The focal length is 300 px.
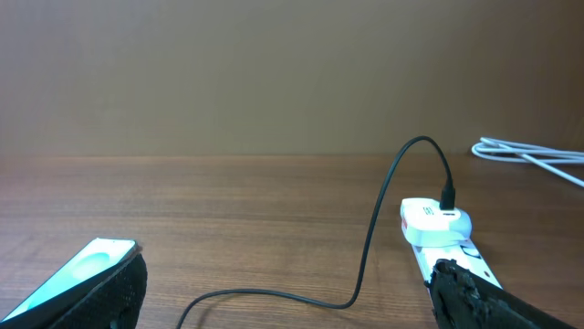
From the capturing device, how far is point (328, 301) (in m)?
0.30

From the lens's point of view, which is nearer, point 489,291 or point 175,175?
point 489,291

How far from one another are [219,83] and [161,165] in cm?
21.4

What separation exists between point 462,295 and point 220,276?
30.5cm

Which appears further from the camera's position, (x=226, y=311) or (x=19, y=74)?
(x=19, y=74)

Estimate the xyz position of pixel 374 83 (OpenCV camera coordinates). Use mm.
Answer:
(164, -153, 566)

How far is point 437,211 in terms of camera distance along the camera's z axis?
1.091 ft

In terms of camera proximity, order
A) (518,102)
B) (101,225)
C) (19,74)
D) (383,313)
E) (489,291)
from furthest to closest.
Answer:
1. (19,74)
2. (518,102)
3. (101,225)
4. (383,313)
5. (489,291)

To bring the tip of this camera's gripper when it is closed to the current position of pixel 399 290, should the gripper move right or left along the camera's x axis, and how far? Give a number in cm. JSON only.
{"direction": "right", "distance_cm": 11.7}

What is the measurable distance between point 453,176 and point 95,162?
740 mm

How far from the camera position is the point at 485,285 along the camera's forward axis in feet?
0.24

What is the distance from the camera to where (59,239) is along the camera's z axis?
0.41m

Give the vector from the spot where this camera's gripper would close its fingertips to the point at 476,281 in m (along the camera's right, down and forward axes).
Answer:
(0.049, -0.005, -0.019)

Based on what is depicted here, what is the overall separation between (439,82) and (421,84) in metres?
0.03

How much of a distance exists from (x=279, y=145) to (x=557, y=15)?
533 mm

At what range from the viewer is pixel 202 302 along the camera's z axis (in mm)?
308

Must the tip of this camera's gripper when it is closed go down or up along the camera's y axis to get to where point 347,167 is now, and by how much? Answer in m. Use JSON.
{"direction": "up", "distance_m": 0.027}

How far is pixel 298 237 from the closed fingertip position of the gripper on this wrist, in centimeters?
30.7

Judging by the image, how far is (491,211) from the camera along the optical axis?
42.5 centimetres

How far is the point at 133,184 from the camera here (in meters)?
0.55

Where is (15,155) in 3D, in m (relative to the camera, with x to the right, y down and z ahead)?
(-0.666, -0.019, 0.713)

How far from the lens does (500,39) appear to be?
51.3 cm

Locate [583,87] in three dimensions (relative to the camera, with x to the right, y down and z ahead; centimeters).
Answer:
(53.7, -13.9, 53.6)

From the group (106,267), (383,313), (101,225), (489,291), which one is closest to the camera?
(489,291)

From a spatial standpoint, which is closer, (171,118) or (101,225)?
(101,225)

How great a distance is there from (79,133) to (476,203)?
80.5 cm

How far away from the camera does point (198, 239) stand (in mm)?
401
